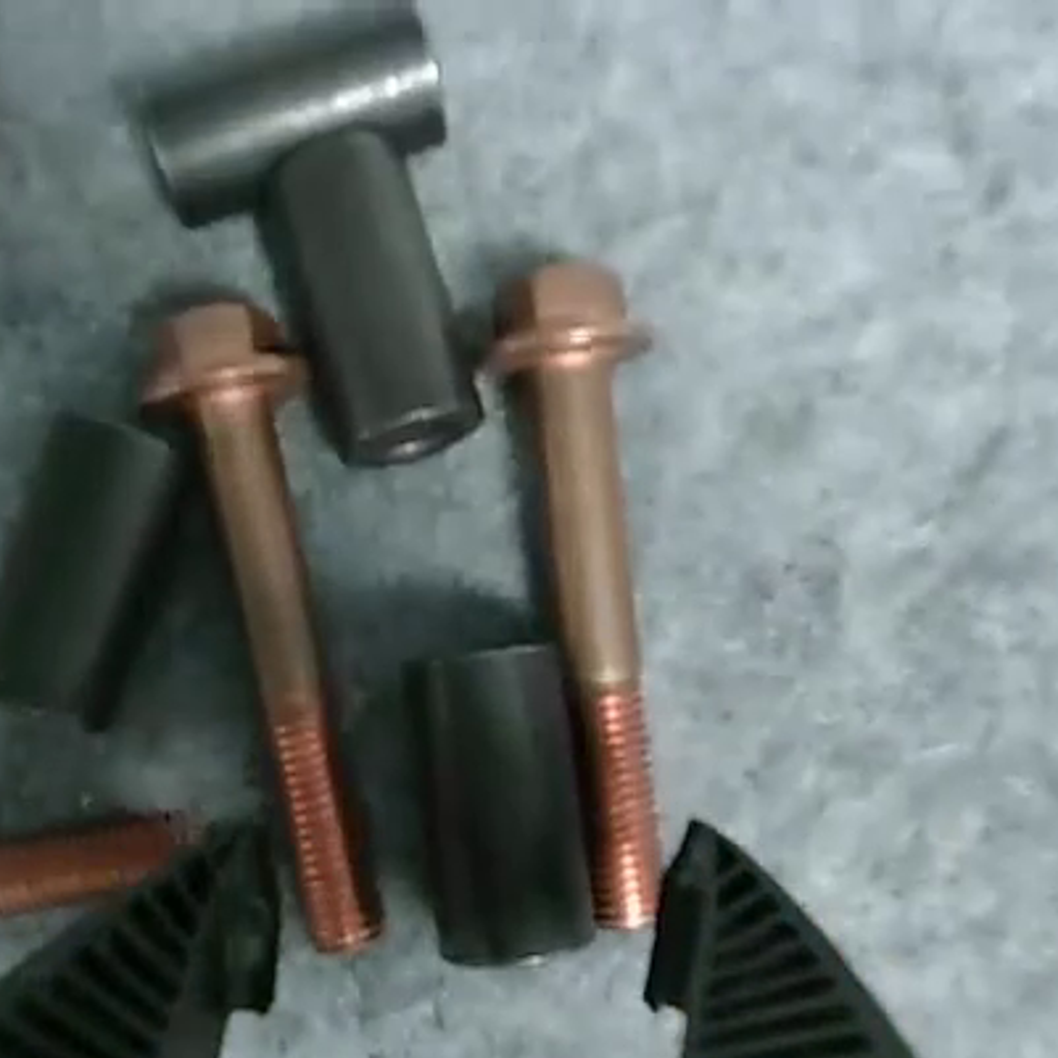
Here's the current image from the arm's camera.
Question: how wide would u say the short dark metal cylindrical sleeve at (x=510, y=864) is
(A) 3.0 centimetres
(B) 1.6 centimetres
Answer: (B)

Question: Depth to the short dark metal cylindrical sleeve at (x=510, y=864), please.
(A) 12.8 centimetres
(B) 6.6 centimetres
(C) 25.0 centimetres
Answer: (A)

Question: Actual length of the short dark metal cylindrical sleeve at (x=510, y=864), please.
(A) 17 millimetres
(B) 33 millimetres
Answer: (B)

